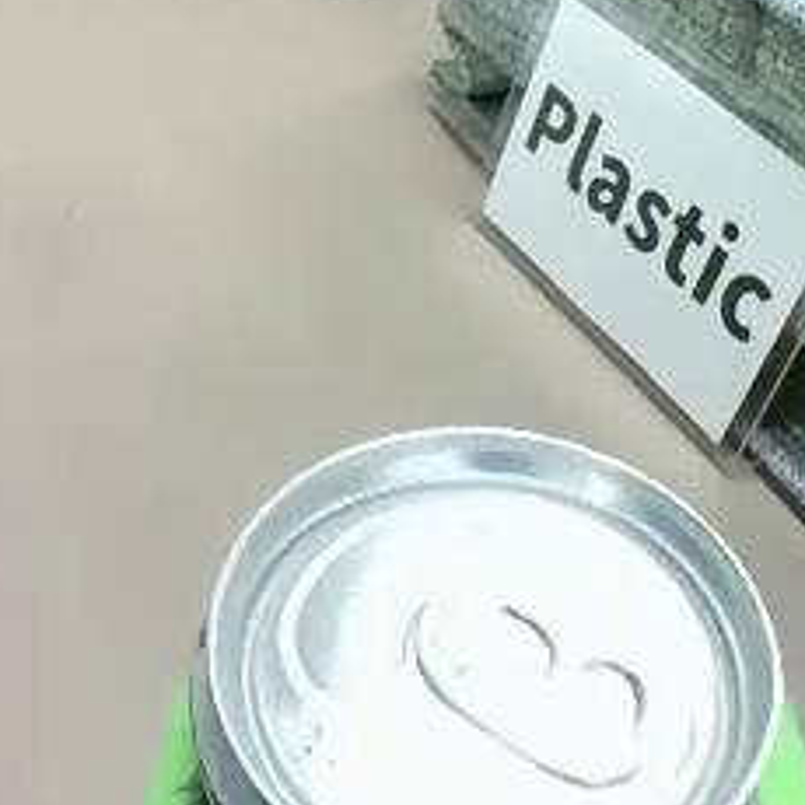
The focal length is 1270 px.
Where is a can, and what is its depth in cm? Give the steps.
Pixel: (488, 680)
Endpoints: (208, 787), (754, 787)
Size in pixels = 754 − 208 = 546 px
Physical size ≈ 4.8 cm
Depth = focal length × physical size / size in pixels = 1270 × 4.8 / 546 = 11.2 cm
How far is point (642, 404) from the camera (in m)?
0.328
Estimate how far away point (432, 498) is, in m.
0.124
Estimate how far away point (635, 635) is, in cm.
11.6
